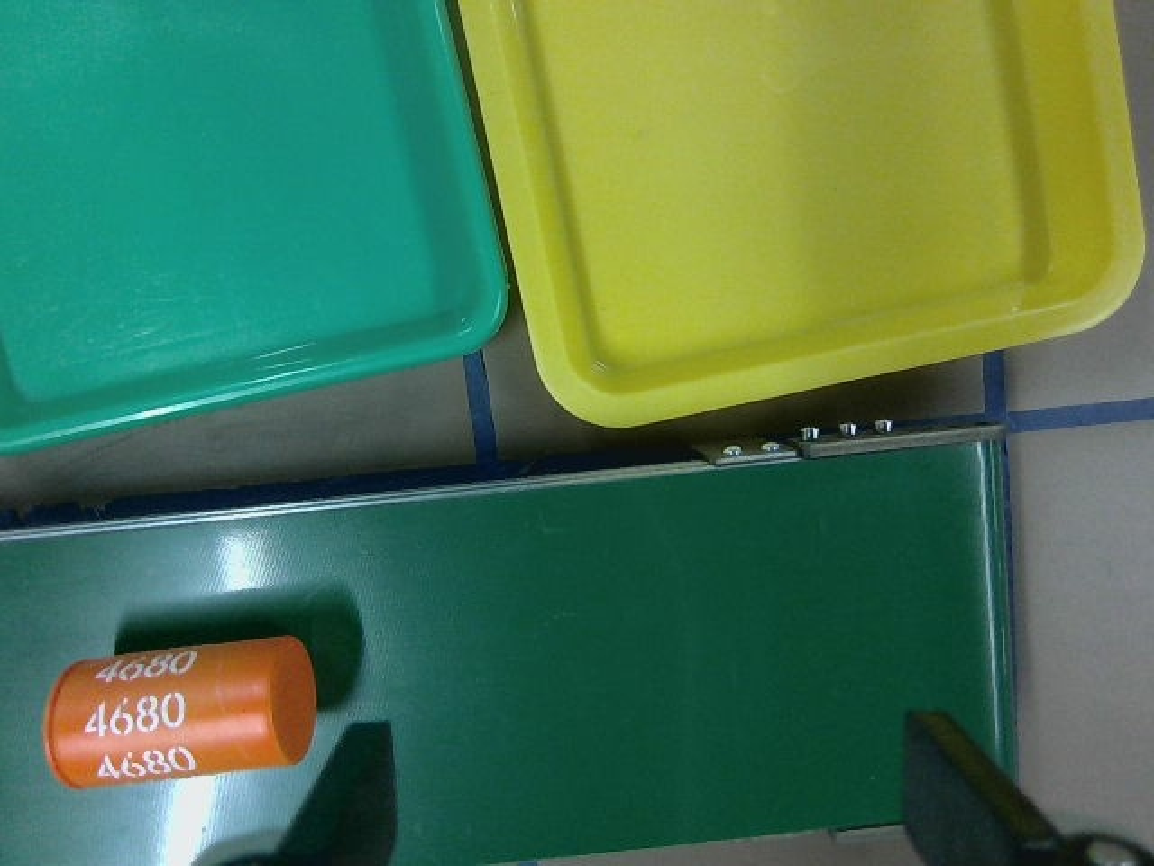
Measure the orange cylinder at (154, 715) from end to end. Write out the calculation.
Real size ~ 9.5 cm
Edges: (44, 729), (314, 696)
Size in the image = sqrt((314 - 44)**2 + (729 - 696)**2) = 272 px
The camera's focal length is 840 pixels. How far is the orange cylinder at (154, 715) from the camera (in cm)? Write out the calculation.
Distance = focal length * real size / size in the image = 840 * 9.5 / 272 = 29.3 cm
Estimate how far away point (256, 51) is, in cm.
36.3
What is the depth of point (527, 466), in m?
0.39
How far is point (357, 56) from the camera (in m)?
0.36
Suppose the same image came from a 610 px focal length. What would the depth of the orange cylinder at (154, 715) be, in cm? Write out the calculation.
Distance = focal length * real size / size in the image = 610 * 9.5 / 272 = 21.3 cm
